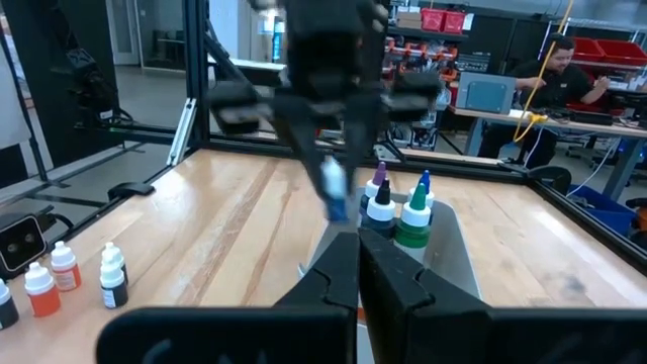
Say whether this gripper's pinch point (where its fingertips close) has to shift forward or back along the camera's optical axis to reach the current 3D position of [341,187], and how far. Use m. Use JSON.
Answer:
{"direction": "forward", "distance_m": 0.132}

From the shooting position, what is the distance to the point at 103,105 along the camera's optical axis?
0.702m

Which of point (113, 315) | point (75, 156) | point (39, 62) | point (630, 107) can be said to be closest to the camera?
point (113, 315)

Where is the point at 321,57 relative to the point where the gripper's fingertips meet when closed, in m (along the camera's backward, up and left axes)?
(-0.138, 0.114, 0.013)

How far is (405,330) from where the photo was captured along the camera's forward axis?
6.1 centimetres

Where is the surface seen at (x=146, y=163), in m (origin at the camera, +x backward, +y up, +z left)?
(-2.669, 0.165, 1.462)

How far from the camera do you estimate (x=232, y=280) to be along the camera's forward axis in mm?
346

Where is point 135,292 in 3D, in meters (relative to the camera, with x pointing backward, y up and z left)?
(-0.316, -0.106, 0.183)

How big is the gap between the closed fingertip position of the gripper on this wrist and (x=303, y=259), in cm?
29.7

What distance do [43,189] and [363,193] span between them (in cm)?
249.1

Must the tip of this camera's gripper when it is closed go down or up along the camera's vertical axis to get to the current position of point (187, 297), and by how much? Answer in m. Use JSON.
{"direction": "down", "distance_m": 0.092}

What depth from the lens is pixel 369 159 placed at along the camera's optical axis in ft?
2.363

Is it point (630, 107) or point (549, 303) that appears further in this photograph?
point (630, 107)

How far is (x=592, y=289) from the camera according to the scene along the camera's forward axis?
395mm

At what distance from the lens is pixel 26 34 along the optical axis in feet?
6.571

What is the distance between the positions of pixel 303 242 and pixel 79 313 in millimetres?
238

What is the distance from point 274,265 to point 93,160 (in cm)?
289.1

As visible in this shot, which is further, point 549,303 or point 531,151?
point 531,151

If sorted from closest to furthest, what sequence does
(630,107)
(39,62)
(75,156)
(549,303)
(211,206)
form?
(549,303) < (211,206) < (39,62) < (75,156) < (630,107)

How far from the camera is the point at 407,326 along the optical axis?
6.0cm

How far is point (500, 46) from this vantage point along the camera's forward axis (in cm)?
375.2

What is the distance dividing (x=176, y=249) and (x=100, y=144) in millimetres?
2922

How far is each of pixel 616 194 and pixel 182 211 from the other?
10.577 ft

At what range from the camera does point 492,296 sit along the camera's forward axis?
14.39 inches

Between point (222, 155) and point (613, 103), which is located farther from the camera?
point (613, 103)

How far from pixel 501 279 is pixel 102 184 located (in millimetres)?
2535

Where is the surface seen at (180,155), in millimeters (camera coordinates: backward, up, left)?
(-636, 55, 281)
